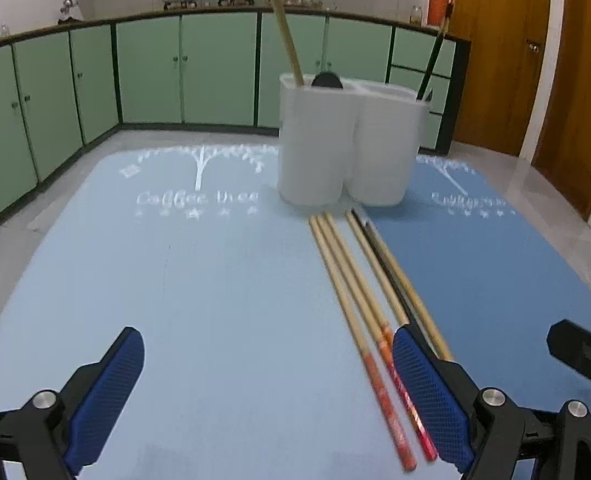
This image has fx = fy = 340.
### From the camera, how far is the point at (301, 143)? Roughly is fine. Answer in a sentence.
The point at (301, 143) sits 31 centimeters from the camera.

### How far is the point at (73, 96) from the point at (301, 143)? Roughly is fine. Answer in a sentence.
In the real scene, the point at (73, 96) and the point at (301, 143) are separated by 174 centimeters, point to point.

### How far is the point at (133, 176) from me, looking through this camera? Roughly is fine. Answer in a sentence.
The point at (133, 176) appears at a camera distance of 37 centimeters.

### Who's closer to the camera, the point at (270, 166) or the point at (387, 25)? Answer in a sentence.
From the camera's viewpoint, the closer of the point at (270, 166) and the point at (387, 25) is the point at (270, 166).

